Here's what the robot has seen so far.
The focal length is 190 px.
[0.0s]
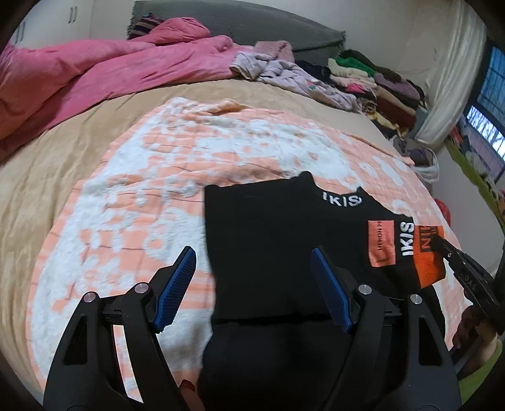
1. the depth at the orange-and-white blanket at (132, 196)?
about 8 in
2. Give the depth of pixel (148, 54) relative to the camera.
about 20 in
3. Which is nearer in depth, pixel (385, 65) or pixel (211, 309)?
pixel (211, 309)
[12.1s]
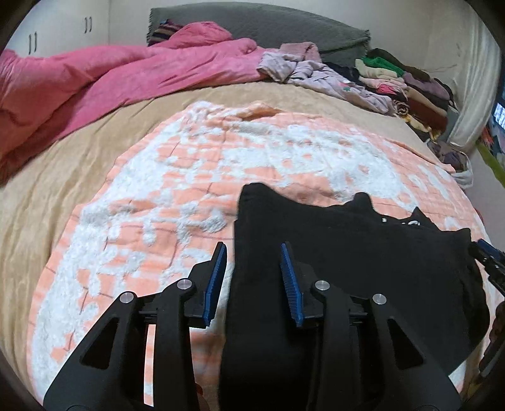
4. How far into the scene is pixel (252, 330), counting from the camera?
about 4 in
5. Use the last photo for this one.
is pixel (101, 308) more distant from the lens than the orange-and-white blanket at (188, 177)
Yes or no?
no
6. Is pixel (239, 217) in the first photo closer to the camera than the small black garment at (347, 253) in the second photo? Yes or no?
no
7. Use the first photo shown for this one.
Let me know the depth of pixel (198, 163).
about 11 in
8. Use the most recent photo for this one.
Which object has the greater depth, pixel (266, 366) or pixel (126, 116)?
pixel (126, 116)
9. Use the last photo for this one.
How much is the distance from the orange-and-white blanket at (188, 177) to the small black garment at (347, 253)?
about 8 in
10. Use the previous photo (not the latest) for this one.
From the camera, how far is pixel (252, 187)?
about 10 in
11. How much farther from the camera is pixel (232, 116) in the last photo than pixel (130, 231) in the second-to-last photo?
6 in
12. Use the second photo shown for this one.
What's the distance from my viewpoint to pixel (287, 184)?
about 9 in
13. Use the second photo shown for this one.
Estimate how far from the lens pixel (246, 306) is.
about 5 in
